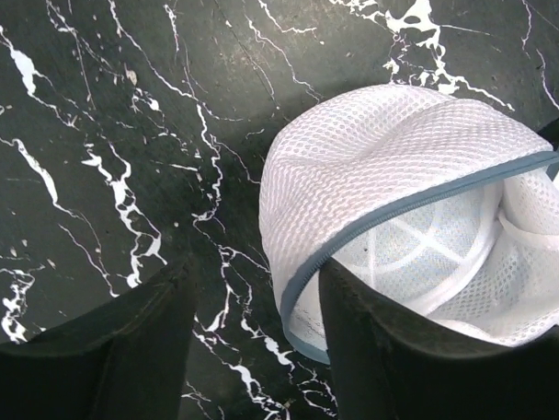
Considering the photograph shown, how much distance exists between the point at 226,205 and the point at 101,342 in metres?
0.212

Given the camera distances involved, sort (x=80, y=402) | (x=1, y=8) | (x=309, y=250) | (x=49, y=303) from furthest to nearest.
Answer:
(x=49, y=303) > (x=1, y=8) > (x=309, y=250) > (x=80, y=402)

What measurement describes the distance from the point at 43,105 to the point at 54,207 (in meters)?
0.069

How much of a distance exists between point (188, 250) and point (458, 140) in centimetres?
19.0

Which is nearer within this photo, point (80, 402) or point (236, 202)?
point (80, 402)

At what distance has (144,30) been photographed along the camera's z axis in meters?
0.242

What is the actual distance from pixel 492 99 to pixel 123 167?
0.246m

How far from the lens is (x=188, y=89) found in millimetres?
252

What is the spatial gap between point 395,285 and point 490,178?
0.146 m

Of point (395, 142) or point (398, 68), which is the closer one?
point (395, 142)

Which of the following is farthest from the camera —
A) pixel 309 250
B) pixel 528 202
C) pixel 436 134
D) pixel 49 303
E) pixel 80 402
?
pixel 49 303

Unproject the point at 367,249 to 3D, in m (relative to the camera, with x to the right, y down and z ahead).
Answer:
(0.062, 0.028, 0.282)

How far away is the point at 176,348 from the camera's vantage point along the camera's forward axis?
0.106 metres

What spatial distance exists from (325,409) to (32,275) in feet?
0.821

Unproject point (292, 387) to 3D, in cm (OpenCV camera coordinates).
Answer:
(1.0, 14.1, 31.5)

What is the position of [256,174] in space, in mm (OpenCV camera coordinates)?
(-15, -24, 268)

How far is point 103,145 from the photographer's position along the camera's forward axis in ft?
0.853

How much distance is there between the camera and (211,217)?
0.904 feet

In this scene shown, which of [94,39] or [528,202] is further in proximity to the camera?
[94,39]

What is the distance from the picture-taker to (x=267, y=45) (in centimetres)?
24.7

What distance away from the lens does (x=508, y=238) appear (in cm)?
25.2

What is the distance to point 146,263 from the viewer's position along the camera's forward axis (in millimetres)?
284

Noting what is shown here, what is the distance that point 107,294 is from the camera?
0.950 feet
